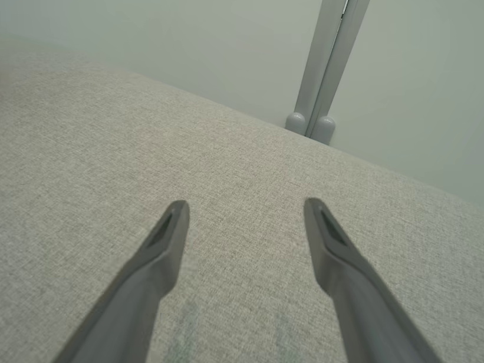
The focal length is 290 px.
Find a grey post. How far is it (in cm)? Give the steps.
Location: (331, 62)
Edges: (310, 46), (348, 57)
Apparent span = √((348 − 310)² + (57 − 46)²) = 40 px
True span ≈ 7.0 cm
Distance from the camera = focal length × true span ÷ apparent span = 290 × 7.0 ÷ 40 = 50.8 cm
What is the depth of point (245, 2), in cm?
51.1
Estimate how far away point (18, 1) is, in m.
0.748
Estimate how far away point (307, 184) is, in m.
0.234
